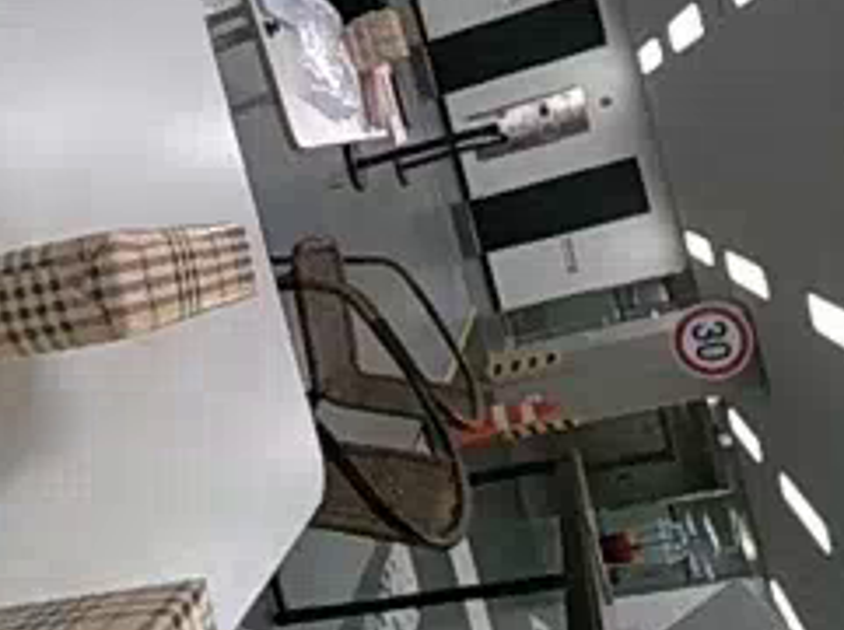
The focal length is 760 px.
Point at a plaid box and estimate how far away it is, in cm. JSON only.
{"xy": [85, 292], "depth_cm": 20.7}
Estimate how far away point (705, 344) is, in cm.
454.4
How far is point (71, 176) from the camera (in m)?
0.407
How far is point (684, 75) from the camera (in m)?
7.694
